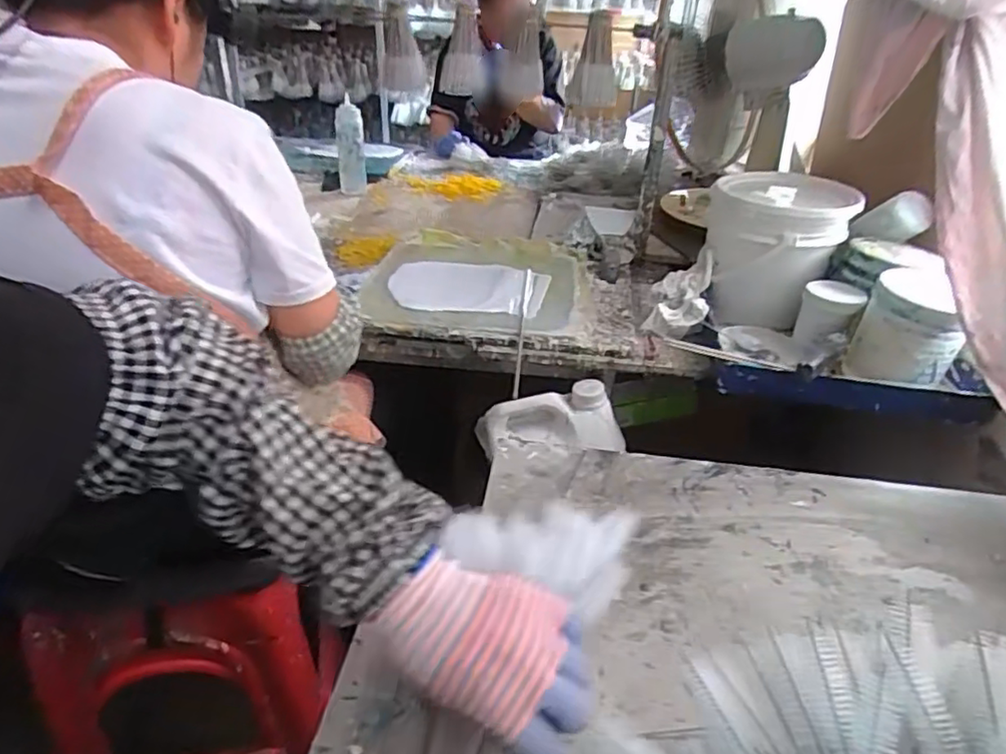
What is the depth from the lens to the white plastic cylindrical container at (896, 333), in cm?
79.4
